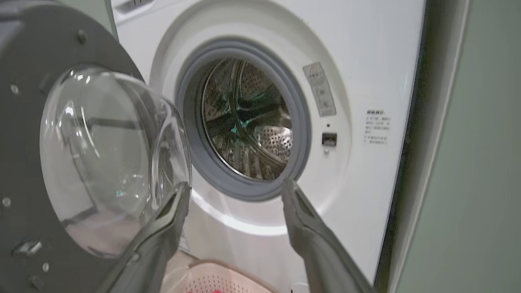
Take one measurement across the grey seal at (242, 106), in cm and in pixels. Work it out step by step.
True size: about 33.3 cm
Opposite edges: (223, 38), (268, 199)
Size in the image = sqrt((268 - 223)^2 + (199 - 38)^2) = 167 px
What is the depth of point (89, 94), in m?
0.257
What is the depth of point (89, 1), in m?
0.557
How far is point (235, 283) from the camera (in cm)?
56.5
